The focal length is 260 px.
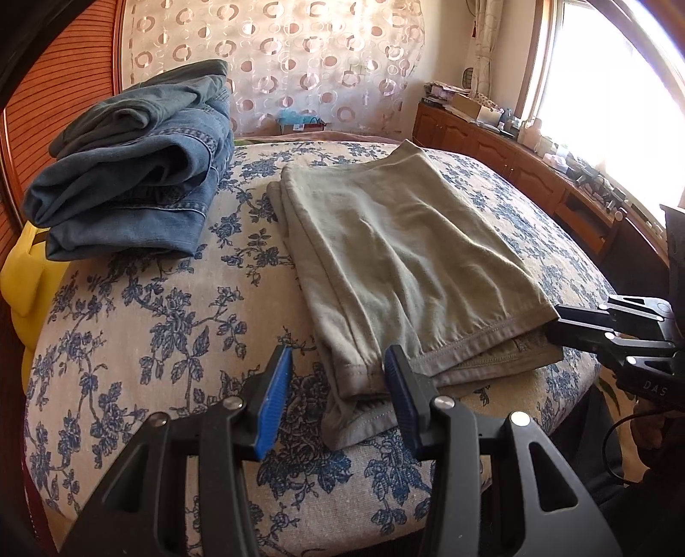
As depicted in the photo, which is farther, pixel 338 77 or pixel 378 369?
pixel 338 77

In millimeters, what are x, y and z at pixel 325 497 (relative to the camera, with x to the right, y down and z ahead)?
(-7, 96, 91)

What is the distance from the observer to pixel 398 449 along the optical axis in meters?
0.11

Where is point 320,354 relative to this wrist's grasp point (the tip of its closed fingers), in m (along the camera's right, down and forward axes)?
(-0.011, 0.002, 0.007)

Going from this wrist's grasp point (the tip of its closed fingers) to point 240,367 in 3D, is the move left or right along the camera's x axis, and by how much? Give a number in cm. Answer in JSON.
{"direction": "left", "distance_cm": 5.4}

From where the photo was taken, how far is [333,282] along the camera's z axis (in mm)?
150

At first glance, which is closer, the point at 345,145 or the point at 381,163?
the point at 381,163

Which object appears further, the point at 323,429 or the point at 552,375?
the point at 552,375

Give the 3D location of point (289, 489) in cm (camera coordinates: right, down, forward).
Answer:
(-2.3, 9.3, 9.2)

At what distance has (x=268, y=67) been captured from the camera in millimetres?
1367

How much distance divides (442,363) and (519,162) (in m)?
1.59

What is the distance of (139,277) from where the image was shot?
162 mm

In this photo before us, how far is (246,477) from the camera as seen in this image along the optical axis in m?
0.09

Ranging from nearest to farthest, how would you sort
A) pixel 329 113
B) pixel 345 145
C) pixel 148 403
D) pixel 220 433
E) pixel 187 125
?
1. pixel 220 433
2. pixel 148 403
3. pixel 187 125
4. pixel 345 145
5. pixel 329 113

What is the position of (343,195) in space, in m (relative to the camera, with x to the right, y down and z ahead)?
(0.003, -0.087, 0.246)

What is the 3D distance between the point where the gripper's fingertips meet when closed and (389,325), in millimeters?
32

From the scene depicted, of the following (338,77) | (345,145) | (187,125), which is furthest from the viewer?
(338,77)

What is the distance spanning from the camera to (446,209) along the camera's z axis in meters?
0.23

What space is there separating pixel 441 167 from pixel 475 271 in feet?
1.01

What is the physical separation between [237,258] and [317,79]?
6.706ft

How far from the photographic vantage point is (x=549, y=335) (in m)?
0.14

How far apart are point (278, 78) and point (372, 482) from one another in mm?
2159

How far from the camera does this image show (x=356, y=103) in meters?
1.73

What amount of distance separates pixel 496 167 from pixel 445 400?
172.7 cm

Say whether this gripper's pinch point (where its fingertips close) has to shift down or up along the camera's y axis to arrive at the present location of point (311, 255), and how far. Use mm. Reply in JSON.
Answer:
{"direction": "up", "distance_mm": 54}

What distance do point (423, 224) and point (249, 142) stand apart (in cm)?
119.9

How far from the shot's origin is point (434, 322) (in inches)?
5.74
